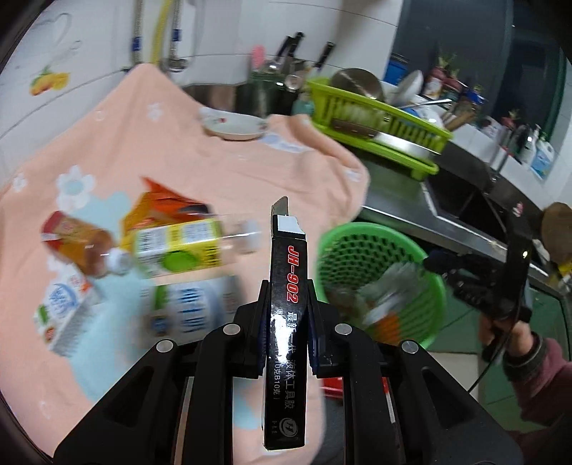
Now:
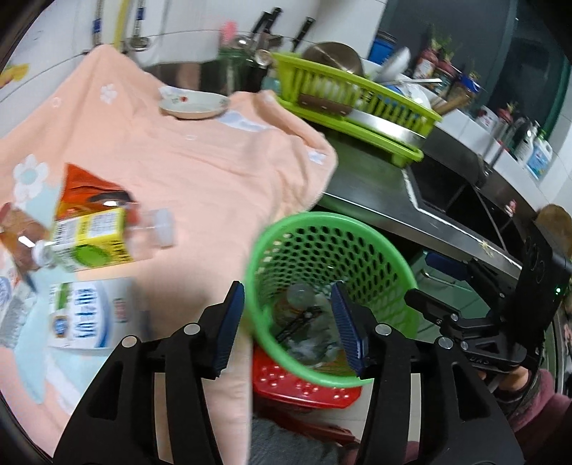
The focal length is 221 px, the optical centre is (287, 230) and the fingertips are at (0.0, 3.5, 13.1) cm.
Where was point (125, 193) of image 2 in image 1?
[203, 206]
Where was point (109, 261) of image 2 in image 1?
[196, 265]
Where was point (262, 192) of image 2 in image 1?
[319, 207]
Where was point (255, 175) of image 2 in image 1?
[311, 192]
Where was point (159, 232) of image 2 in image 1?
[252, 239]
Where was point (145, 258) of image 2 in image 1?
[231, 262]
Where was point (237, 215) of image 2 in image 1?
[305, 226]
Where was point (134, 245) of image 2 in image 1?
[224, 251]
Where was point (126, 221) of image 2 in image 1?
[221, 229]
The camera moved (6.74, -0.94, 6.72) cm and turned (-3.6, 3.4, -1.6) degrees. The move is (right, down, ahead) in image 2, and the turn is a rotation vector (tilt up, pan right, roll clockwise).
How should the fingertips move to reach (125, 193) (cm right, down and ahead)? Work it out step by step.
Same point in image 1: (203, 206)
Lens distortion: too large to triangulate
Estimated depth ~ 20.7 cm
Right of the camera ~ -19.3 cm
Down from the camera ~ -4.4 cm
Offset = (right, down, depth) - fingertips = (-19.3, -4.4, 20.7) - (0.0, 3.5, 13.1) = (-19.3, -7.9, 7.6) cm
Is that point where the fingertips would close? no
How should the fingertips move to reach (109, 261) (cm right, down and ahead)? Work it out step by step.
Same point in image 1: (196, 265)
Lens distortion: too large to triangulate
Estimated depth ~ 17.9 cm
Right of the camera ~ -19.2 cm
Down from the camera ~ 3.3 cm
Offset = (right, down, depth) - fingertips = (-19.2, 3.3, 17.9) - (0.0, 3.5, 13.1) = (-19.2, -0.2, 4.8) cm
Is that point where the fingertips would close? no
